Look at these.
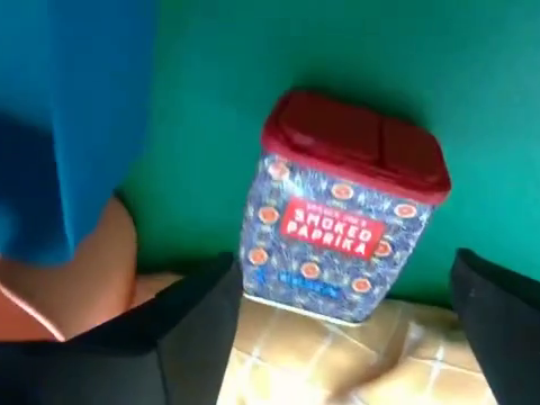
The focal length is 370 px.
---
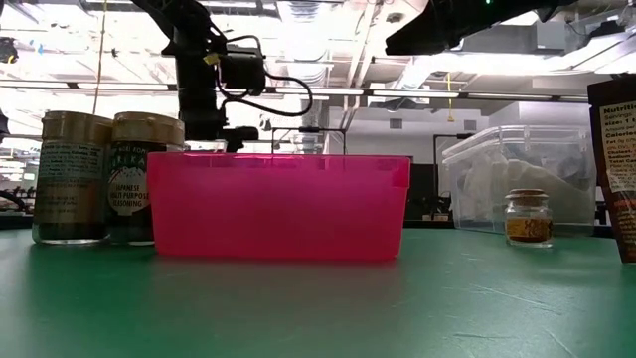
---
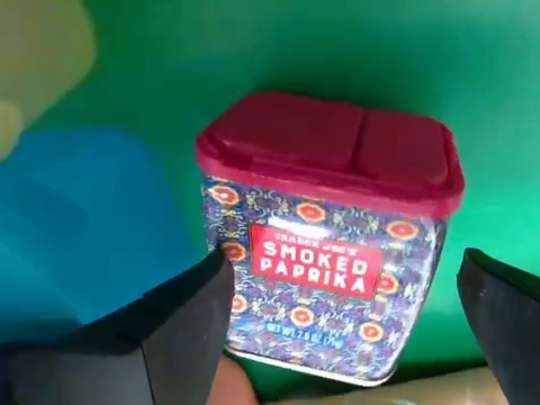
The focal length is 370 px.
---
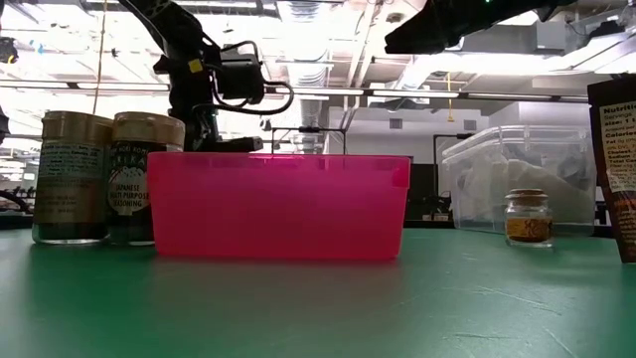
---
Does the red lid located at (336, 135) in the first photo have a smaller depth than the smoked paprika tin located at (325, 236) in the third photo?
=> No
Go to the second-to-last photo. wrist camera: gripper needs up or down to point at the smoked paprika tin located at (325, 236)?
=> Up
